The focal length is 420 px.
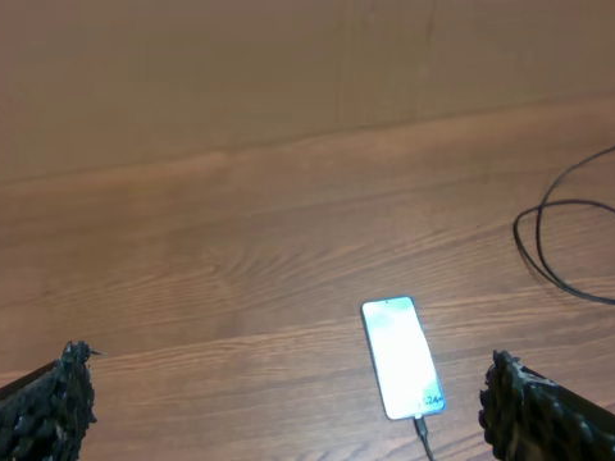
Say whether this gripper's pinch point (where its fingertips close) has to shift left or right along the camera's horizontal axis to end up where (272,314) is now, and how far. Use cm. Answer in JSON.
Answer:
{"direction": "left", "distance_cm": 4.8}

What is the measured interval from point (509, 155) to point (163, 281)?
64.6 cm

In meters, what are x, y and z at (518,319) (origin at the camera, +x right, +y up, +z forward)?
(0.297, -0.126, 0.596)

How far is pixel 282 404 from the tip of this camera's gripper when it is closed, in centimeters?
48.7

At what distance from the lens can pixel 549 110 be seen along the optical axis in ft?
2.726

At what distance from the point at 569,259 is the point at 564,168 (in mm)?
192

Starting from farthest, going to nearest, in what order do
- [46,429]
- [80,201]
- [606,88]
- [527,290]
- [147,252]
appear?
1. [606,88]
2. [80,201]
3. [147,252]
4. [527,290]
5. [46,429]

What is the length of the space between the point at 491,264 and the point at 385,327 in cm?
20.0

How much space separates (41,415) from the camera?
0.250 feet

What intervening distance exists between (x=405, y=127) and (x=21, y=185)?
75.1 centimetres

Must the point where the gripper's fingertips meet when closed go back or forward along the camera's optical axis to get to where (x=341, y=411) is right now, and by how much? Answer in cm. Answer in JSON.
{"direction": "forward", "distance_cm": 44.0}

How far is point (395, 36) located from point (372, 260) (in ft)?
1.199

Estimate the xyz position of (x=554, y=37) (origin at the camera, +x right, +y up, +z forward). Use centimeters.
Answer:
(42.7, 33.4, 73.0)

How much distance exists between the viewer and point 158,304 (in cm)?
62.7

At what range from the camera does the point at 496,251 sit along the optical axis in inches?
25.94

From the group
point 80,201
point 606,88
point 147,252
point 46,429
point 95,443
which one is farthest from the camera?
point 606,88

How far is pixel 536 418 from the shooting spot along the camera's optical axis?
78 mm

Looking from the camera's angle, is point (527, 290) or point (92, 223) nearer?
point (527, 290)

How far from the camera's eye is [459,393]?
0.542 metres

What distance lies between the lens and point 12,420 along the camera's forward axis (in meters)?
0.069

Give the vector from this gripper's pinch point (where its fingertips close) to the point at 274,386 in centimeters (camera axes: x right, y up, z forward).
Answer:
(-4.0, -17.4, 45.9)

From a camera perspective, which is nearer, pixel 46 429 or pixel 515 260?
pixel 46 429

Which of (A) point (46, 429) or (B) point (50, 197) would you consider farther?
(B) point (50, 197)

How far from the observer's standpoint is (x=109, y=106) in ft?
2.259

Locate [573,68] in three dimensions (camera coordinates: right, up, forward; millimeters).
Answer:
(497, 303, 790)

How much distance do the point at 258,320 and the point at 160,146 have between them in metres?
0.394

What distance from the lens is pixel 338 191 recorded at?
0.739 meters
